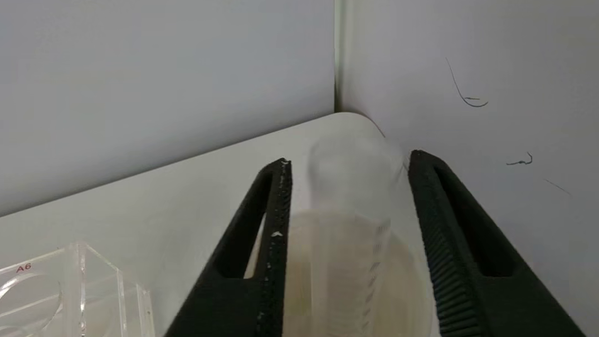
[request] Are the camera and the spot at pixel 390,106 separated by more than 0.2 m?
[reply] yes
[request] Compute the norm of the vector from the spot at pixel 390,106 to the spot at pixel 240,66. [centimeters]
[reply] 11.4 cm
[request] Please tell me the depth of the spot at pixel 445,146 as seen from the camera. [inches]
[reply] Estimated at 8.2 in.
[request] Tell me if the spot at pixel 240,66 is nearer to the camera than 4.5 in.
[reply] no
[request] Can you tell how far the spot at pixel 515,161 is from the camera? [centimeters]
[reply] Close to 15.6 cm.
